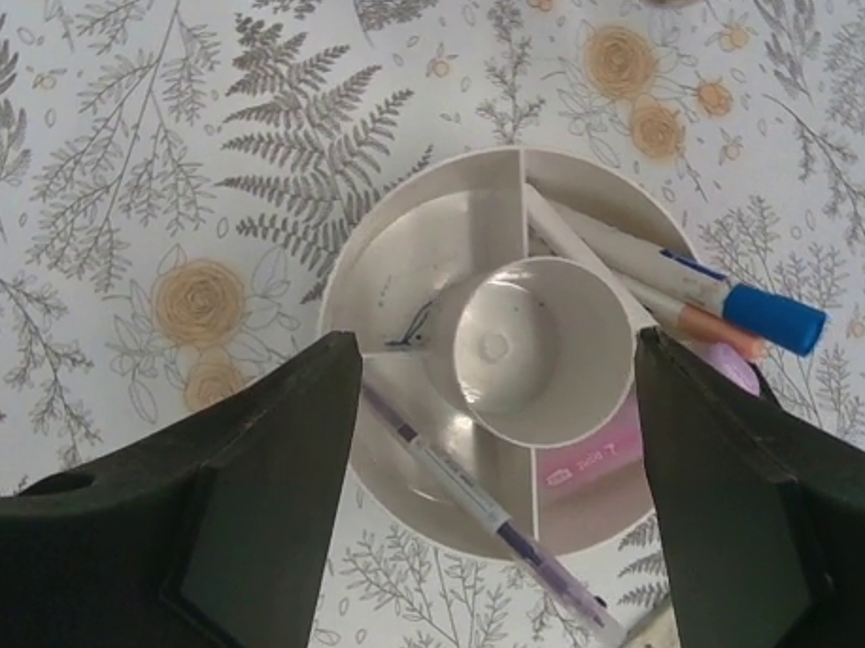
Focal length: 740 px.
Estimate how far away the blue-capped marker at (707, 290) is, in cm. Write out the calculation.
Real size: about 9.6 cm
Edges: (582, 239), (818, 336)
Size in the image = sqrt((818 - 582)^2 + (336 - 239)^2) = 255 px
Distance = focal length * real size / size in the image = 740 * 9.6 / 255 = 27.9 cm
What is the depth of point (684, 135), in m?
0.389
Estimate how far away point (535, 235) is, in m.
0.303
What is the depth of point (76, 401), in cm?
32.0
